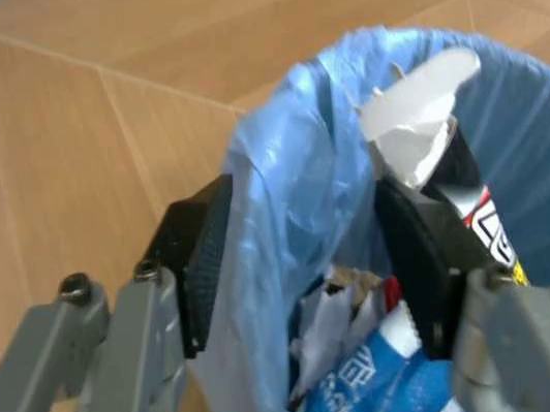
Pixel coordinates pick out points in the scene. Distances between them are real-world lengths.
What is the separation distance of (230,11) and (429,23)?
1.229ft

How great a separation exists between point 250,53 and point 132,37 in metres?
0.187

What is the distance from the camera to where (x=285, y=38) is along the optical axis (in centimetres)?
56.2

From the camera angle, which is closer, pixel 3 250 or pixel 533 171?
pixel 533 171

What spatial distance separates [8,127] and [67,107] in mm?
71

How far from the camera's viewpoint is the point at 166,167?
0.437 metres

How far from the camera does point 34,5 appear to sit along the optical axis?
0.532 metres

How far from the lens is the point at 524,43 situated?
63.1 centimetres

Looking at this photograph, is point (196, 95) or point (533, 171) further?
point (196, 95)

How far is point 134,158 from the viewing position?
1.437 feet

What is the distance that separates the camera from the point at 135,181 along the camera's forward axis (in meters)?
0.424

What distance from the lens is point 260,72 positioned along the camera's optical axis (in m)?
0.523

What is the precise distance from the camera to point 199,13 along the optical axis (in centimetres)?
56.6

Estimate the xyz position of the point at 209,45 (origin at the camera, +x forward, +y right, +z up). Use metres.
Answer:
(0.536, -0.105, 0.193)

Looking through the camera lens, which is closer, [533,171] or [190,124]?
[533,171]

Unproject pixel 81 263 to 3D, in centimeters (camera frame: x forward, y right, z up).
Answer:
(37.5, -21.7, -4.8)

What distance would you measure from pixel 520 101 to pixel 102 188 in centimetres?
42.3

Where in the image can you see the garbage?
[364, 383]
